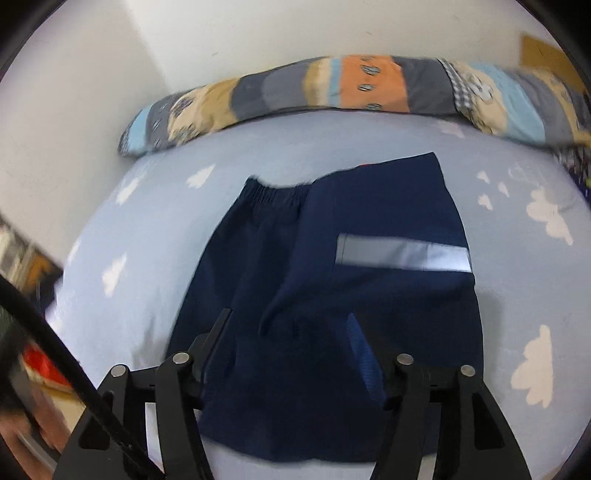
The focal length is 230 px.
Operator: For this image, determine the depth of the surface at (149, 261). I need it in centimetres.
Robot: It's 34.8cm away.
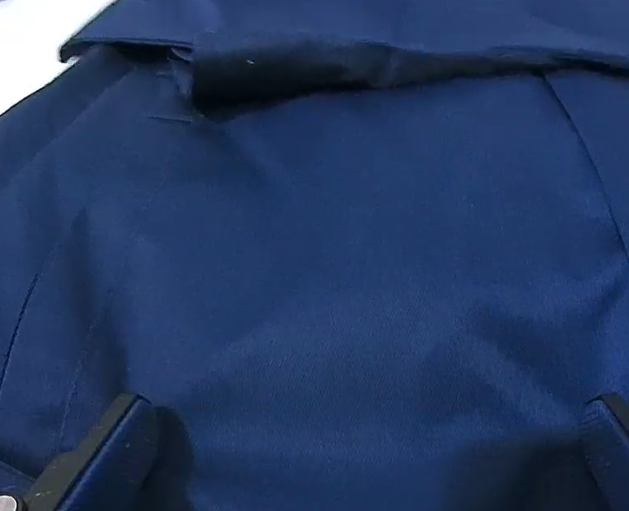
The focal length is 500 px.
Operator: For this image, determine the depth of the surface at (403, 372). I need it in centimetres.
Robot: It's 11.0cm away.
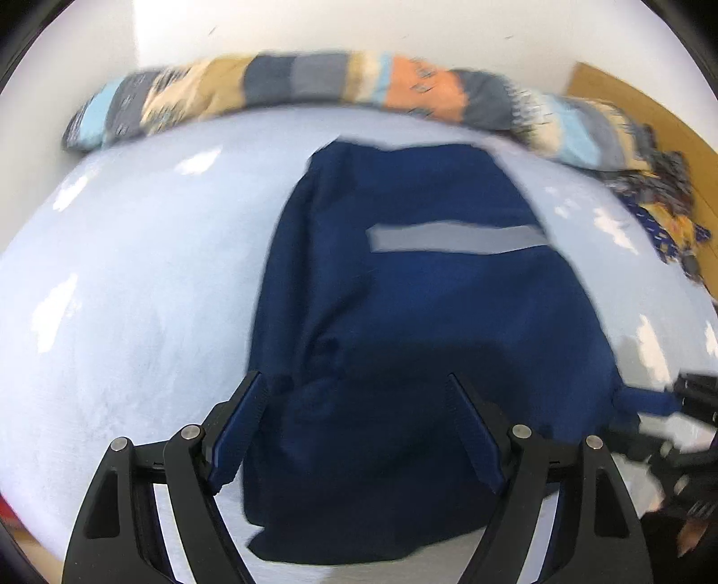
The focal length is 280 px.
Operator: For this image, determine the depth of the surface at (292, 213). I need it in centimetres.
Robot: It's 20.7cm away.
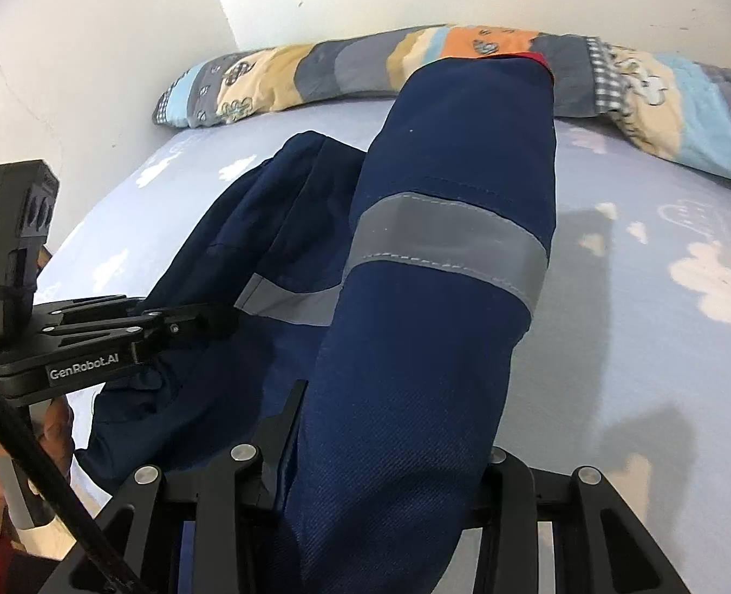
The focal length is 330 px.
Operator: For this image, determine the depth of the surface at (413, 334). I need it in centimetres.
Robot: It's 8.6cm away.
